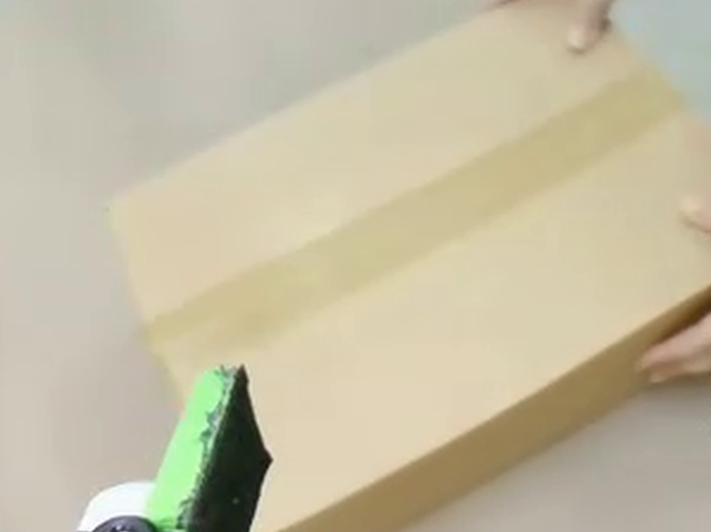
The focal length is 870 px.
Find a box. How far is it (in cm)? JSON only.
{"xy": [417, 262], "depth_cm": 47.7}
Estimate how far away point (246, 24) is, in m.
0.758
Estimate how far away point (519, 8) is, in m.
0.576
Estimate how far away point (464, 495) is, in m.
0.504
